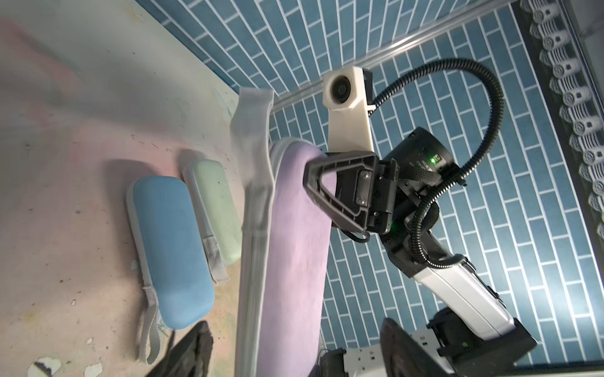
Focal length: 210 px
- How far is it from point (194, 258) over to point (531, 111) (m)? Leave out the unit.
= 0.93
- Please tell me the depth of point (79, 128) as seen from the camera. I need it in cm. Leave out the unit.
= 23
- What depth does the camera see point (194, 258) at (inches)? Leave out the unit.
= 11
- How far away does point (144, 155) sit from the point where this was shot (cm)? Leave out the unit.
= 29
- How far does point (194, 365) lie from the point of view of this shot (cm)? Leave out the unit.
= 8
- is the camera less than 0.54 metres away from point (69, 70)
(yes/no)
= Yes
